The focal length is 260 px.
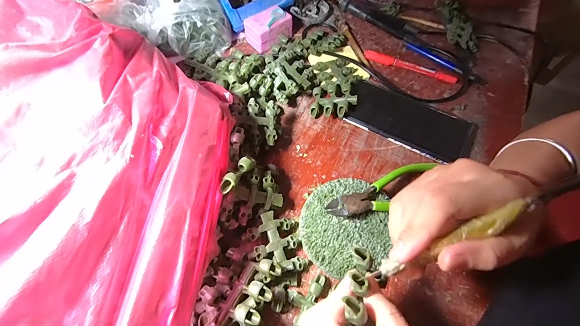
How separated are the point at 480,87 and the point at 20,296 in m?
0.520

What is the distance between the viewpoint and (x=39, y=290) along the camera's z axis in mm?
134

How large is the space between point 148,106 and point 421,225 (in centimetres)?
21.9

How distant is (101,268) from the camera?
15.7 centimetres

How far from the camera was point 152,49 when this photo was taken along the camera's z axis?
0.267m

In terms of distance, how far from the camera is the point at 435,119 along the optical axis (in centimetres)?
35.2

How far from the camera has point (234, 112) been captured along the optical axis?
0.302 meters

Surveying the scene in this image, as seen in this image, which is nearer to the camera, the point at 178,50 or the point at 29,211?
the point at 29,211

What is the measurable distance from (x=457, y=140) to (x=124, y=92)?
1.218ft

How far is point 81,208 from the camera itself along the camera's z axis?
157 mm

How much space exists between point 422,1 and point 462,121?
0.888 feet

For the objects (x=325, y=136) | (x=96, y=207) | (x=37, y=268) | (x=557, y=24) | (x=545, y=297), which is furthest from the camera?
(x=557, y=24)

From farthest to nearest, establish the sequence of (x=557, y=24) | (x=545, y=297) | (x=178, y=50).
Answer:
(x=557, y=24), (x=178, y=50), (x=545, y=297)

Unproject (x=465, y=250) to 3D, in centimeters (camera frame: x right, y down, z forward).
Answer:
(10.8, 5.4, 16.1)

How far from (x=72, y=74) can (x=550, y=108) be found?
2116mm

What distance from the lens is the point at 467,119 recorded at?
0.360 meters

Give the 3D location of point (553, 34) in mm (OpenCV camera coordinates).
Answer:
(763, -373, 757)

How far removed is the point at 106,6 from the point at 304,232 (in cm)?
40.8

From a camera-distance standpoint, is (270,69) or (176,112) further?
(270,69)

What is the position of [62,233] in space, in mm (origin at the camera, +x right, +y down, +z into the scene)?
(-128, 39, 147)

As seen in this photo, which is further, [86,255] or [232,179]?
[232,179]

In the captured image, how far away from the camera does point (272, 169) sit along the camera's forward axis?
0.306 m

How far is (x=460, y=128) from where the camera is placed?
34.5cm
